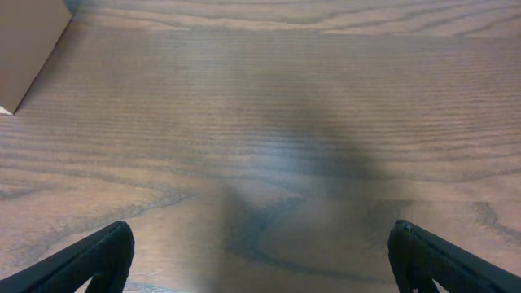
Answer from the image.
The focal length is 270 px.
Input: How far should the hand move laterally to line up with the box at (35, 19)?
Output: 0.208 meters left
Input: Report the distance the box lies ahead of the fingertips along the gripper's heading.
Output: 0.196 meters
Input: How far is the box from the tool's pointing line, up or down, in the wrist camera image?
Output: 0.076 meters up
